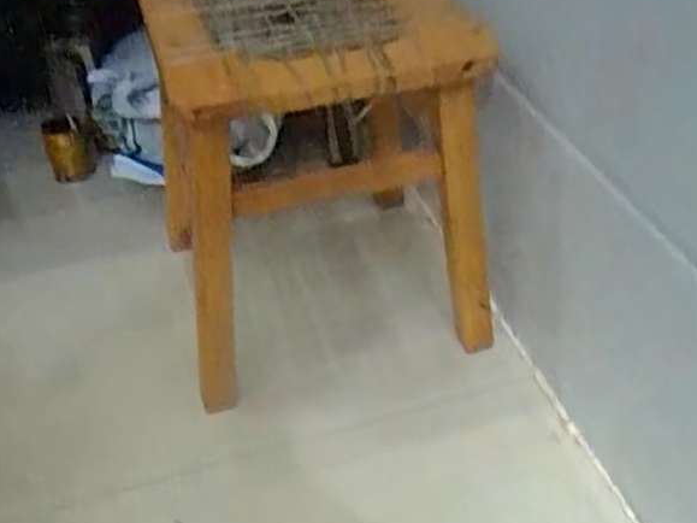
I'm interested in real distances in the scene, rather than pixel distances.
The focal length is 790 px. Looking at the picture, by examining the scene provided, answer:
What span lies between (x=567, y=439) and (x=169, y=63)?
1.806 ft

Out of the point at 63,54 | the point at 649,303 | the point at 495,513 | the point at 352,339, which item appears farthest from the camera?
the point at 63,54

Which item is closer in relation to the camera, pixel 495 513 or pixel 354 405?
pixel 495 513

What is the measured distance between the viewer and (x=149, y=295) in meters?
1.025

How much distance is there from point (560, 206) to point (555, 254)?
6.8 centimetres

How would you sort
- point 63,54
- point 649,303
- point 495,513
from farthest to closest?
point 63,54
point 649,303
point 495,513

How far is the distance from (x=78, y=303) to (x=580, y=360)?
2.121ft

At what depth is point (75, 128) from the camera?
46.80 inches

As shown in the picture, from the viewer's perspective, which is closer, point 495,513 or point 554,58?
point 495,513

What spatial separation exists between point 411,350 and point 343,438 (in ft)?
0.515

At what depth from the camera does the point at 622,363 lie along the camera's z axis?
0.875 meters

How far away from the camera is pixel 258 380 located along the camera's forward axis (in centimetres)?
88.8

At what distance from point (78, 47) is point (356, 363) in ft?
2.359

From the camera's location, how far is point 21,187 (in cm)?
124.5

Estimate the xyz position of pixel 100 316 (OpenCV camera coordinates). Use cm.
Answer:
(-32.5, 7.2, 103.4)

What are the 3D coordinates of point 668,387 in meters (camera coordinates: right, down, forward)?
(0.331, 0.130, 0.819)

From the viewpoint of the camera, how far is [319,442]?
839 millimetres

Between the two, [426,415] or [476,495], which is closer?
[476,495]

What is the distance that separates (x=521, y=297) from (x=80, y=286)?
1.930 feet

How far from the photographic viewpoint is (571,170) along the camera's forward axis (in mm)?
859

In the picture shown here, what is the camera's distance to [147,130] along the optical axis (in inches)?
42.19

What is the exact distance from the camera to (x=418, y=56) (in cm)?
71.6

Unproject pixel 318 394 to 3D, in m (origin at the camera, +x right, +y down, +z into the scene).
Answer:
(-0.034, 0.150, 0.891)
